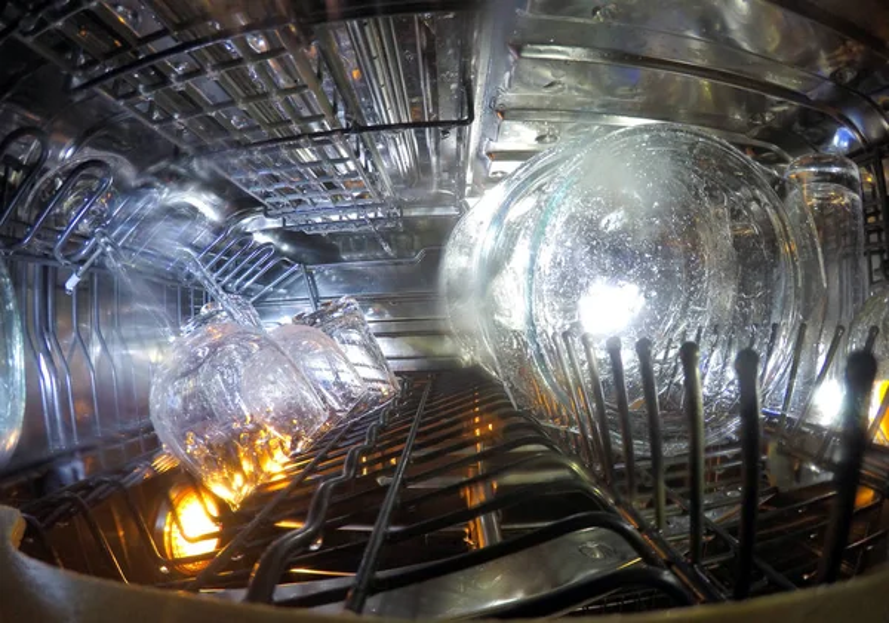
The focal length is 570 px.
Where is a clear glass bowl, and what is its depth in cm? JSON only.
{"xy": [636, 267], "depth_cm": 30.8}
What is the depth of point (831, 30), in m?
0.263
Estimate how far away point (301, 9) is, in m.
0.221
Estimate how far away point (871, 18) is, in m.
0.260
